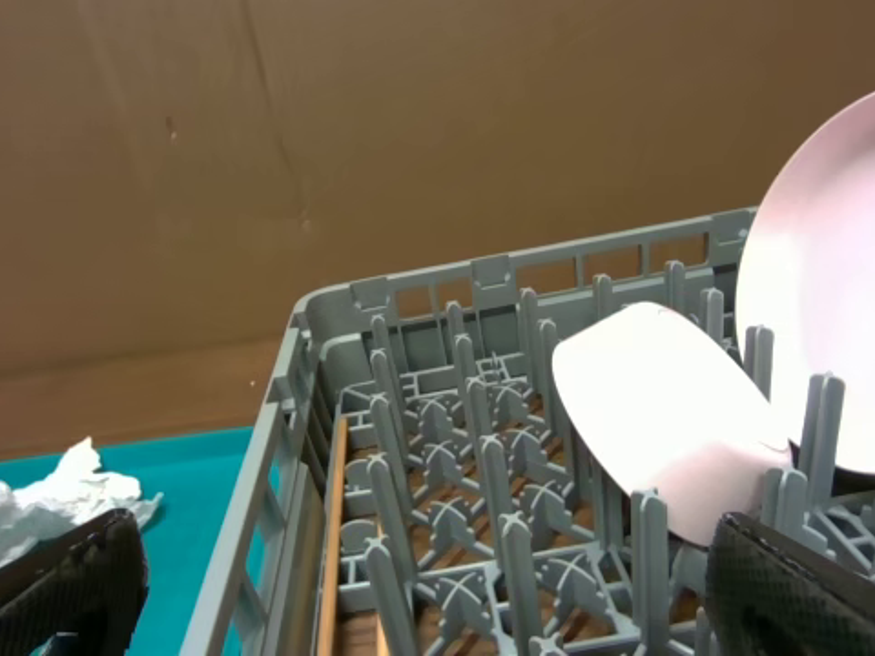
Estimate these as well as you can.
In gripper-forward terms, how far away is the tissue @ (33, 512) from the tips? Report lengths in centimeters.

21.9 cm.

Need the left-right offset of the tissue @ (33, 512) wrt the fingertips. Report lengths in centimeters.

Left: 25.2 cm.

